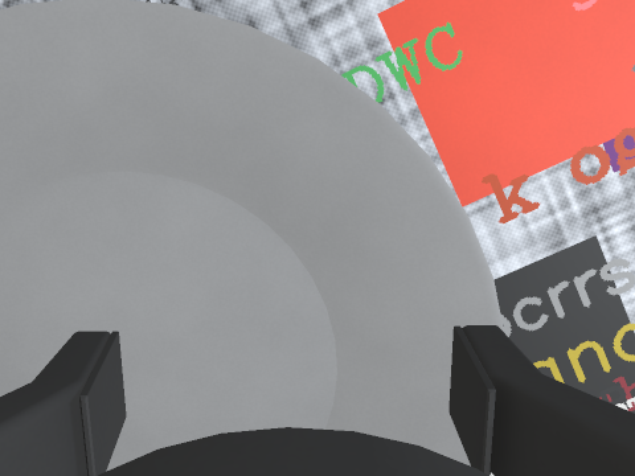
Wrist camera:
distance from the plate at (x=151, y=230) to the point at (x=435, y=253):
7.7 cm
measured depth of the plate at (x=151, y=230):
20.6 cm
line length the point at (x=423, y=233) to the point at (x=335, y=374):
5.3 cm
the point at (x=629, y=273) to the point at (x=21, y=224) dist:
16.9 cm
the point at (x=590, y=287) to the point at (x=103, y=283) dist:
13.7 cm
